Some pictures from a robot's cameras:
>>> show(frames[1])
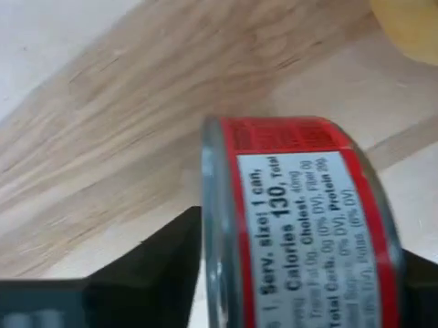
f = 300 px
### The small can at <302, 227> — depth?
Roughly 5.5cm from the viewpoint.

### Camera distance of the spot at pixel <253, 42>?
Close to 9.7cm.

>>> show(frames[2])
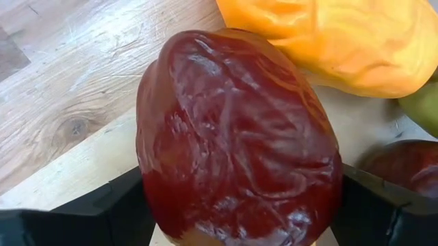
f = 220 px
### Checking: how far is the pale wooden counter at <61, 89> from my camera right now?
11.1cm or so.

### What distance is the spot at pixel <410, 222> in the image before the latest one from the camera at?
That's 14.7cm.

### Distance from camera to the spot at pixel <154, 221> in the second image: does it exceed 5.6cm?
Yes

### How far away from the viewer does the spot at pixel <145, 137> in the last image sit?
Roughly 7.4cm from the viewpoint.

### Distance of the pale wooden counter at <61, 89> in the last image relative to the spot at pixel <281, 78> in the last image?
Close to 10.8cm.

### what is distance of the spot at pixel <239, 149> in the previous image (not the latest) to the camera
6.7cm or so.

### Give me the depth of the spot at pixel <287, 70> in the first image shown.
Estimated at 10.2cm.

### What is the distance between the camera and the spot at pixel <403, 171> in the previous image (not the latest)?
The spot at pixel <403, 171> in the previous image (not the latest) sits about 12.9cm away.

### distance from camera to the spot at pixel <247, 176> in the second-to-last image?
Its depth is about 6.1cm.

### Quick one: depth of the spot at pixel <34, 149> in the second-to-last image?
Around 11.1cm.

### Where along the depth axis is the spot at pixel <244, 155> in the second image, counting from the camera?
6.3cm or so.

